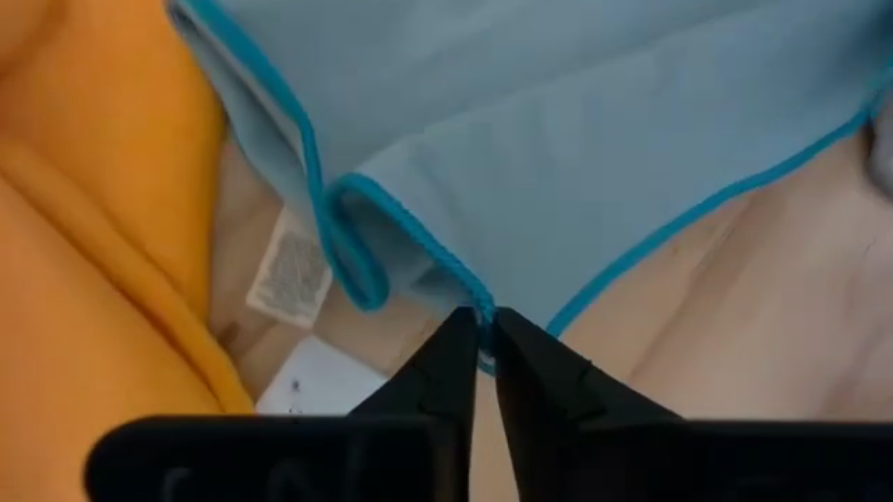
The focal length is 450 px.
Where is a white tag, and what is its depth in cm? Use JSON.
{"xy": [293, 280], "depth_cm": 16.1}
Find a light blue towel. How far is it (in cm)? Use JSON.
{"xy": [497, 138], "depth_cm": 17.8}
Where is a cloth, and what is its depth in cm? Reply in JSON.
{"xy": [113, 357], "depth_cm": 12.6}
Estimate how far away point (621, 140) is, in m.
0.197
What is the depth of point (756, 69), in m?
0.218
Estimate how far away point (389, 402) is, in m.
0.063
